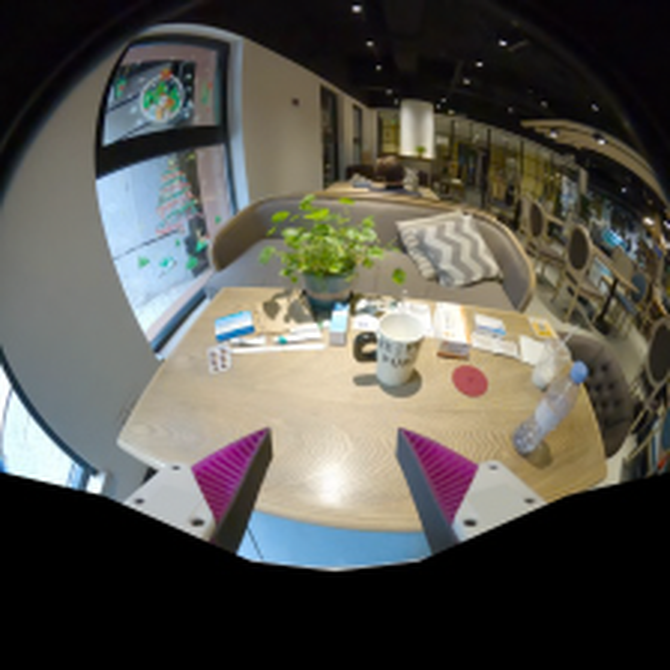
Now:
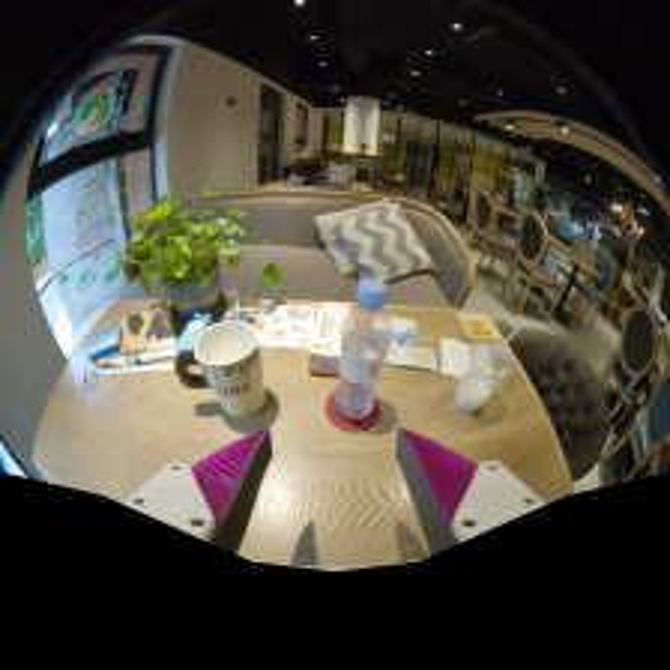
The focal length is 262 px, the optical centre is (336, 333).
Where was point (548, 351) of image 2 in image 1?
[590, 353]
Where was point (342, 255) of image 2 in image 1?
[424, 260]
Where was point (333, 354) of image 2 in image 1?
[460, 341]
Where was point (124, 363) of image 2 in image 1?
[264, 343]
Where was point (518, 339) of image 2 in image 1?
[570, 342]
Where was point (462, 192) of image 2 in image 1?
[512, 197]
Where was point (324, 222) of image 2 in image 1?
[406, 228]
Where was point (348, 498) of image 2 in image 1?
[475, 440]
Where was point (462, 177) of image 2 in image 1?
[512, 182]
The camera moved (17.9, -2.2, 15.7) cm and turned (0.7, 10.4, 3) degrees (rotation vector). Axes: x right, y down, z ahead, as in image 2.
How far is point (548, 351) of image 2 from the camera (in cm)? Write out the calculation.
Match in image 1: (590, 353)
Lens distortion: too large to triangulate
Depth ≈ 71.6 cm
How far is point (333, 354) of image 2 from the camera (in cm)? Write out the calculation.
Match in image 1: (460, 341)
Lens distortion: too large to triangulate
Depth ≈ 43.5 cm
